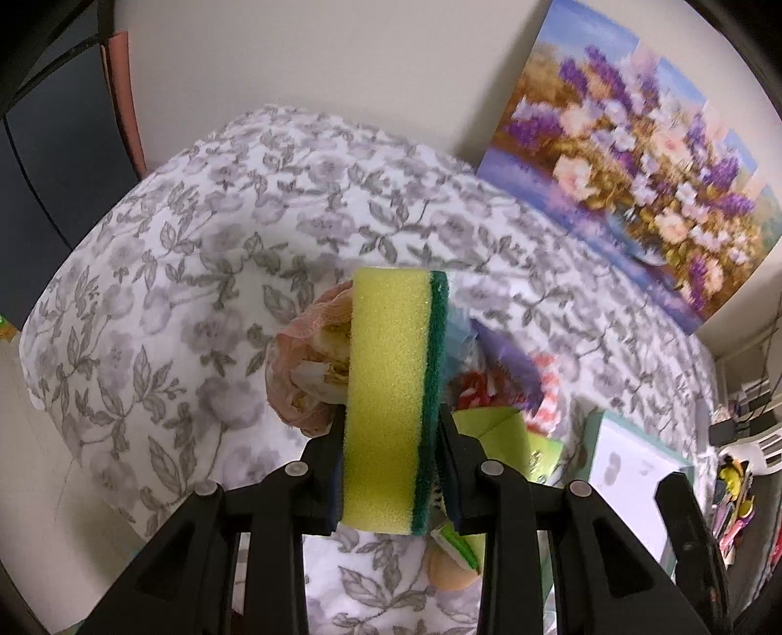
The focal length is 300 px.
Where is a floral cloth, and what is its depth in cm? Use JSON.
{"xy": [145, 340], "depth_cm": 24.3}
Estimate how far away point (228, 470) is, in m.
0.214
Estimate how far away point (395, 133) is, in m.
0.495
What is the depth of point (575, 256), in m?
0.418
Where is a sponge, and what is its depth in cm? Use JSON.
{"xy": [400, 307], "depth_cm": 8.9}
